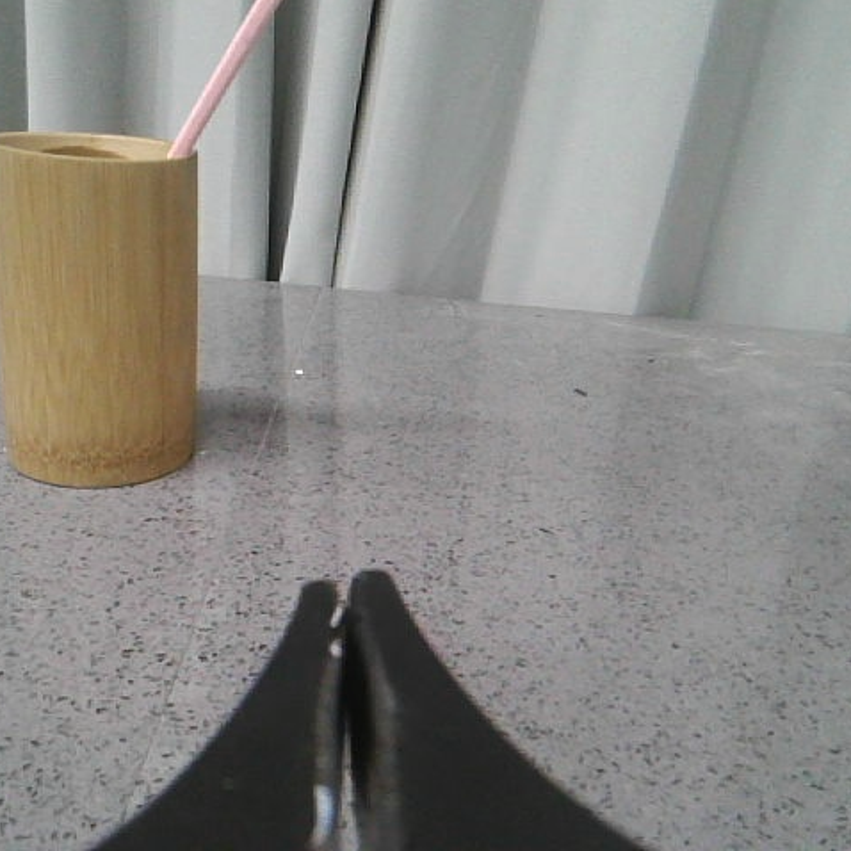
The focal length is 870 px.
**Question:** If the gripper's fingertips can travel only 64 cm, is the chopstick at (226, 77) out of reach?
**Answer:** No

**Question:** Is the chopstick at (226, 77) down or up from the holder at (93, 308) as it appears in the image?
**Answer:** up

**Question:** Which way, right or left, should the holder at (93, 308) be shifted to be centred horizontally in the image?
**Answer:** right

